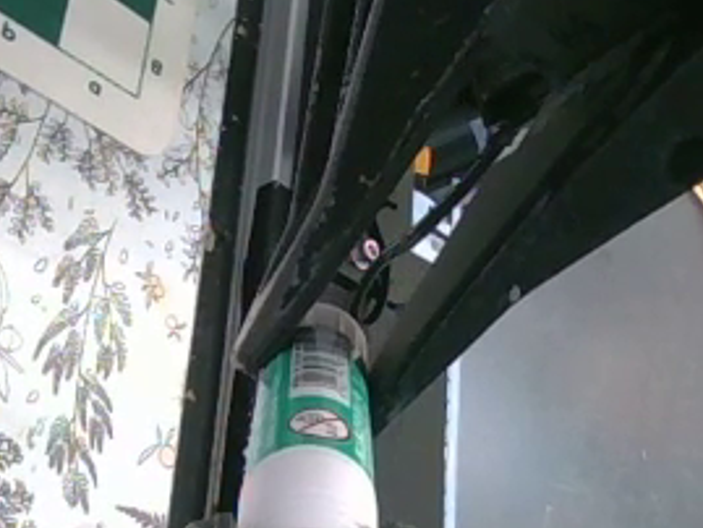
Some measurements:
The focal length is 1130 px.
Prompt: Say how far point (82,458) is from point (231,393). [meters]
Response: 0.077 m

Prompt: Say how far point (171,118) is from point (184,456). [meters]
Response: 0.137 m

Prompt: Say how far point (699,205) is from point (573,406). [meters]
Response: 0.274 m

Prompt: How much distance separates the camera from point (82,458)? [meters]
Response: 0.376 m

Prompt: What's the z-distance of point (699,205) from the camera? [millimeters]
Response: 830 mm

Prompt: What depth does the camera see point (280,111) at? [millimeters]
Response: 504 mm

